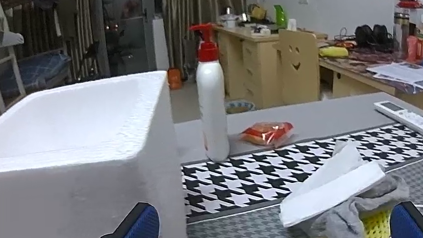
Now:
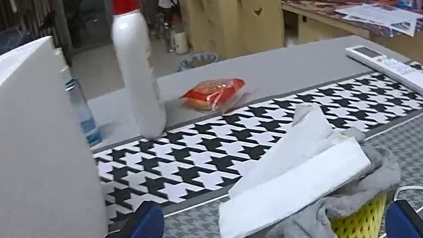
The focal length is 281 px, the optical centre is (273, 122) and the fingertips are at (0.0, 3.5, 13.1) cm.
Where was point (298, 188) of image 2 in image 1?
[337, 191]
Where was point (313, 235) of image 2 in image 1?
[346, 219]
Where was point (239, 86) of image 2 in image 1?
[288, 128]
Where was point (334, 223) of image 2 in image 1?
[360, 214]
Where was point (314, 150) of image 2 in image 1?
[348, 168]
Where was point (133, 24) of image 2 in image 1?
[216, 72]
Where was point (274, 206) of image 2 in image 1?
[318, 204]
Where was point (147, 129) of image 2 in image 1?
[216, 154]
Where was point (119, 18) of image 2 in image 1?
[204, 65]
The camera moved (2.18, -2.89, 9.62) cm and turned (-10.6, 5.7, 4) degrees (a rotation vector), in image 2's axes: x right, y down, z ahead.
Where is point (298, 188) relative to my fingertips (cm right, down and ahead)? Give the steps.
Match in image 1: (337, 191)
Lens distortion: small
Without the rotation = (337, 191) rotated by (10.6, -5.7, -4) degrees = (309, 134)
Parallax in y = 134 - 188 = -54 px
Pixels from centre = 134 - 122 = 12 px
Depth = (focal length · move down - pixels from centre · move ahead) / parallax = (281 · (-2.89) - 12 · 9.62) / (-54) = (-812.09 - 115.44) / (-54) = -927.53 / (-54) = 17.2 cm
Right of the camera = (x - centre x) · depth / focal length = (298 - 273) · 17.2 / 281 = 1.5 cm
Down from the camera = (y - centre y) · depth / focal length = (188 - 122) · 17.2 / 281 = 4.0 cm
Offset = (right, down, depth) - fingertips = (1.5, 4.0, 17.2) - (0.0, 3.5, 13.1) = (1.5, 0.5, 4.1) cm
Between the fingers? no
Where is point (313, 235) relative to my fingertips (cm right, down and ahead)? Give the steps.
Match in image 1: (346, 219)
Lens distortion: small
Without the rotation = (346, 219) rotated by (10.6, -5.7, -4) degrees = (319, 158)
Parallax in y = 158 - 235 = -77 px
Pixels from centre = 158 - 122 = 36 px
Depth = (focal length · move down - pixels from centre · move ahead) / parallax = (281 · (-2.89) - 36 · 9.62) / (-77) = (-812.09 - 346.32) / (-77) = -1158.41 / (-77) = 15.0 cm
Right of the camera ≈ 2.3 cm
Down from the camera ≈ 6.5 cm
Offset = (right, down, depth) - fingertips = (2.3, 6.5, 15.0) - (0.0, 3.5, 13.1) = (2.3, 3.0, 1.9) cm
Between the fingers? no
